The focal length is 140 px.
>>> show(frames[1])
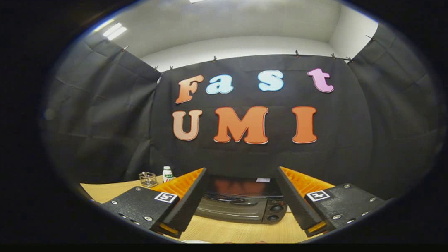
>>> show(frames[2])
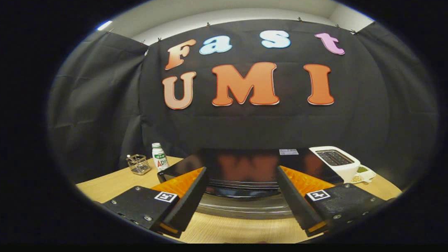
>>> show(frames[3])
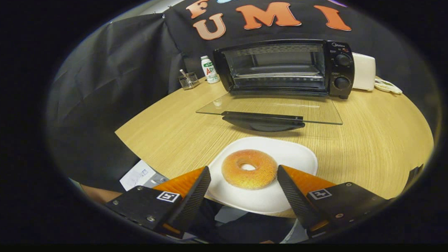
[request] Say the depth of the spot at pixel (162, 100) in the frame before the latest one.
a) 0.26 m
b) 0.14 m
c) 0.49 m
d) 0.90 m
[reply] d
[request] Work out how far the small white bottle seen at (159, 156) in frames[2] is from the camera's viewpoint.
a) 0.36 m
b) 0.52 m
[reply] b
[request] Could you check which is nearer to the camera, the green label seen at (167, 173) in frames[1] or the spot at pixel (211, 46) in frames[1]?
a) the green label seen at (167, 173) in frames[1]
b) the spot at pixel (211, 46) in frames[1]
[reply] a
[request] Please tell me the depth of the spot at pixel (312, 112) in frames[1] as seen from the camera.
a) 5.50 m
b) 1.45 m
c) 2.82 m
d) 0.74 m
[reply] d
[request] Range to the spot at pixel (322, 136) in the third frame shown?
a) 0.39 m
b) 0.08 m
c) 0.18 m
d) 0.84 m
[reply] c
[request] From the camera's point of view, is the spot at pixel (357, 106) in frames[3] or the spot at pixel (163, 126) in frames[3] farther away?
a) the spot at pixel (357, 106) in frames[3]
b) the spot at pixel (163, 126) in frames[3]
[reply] b
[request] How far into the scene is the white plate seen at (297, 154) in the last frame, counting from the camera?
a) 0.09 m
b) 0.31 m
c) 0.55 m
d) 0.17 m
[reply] d
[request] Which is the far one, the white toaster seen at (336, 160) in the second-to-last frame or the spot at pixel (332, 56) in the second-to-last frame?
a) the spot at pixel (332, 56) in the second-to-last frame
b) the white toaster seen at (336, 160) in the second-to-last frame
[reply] a
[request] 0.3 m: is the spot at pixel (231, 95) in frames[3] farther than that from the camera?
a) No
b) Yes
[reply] b
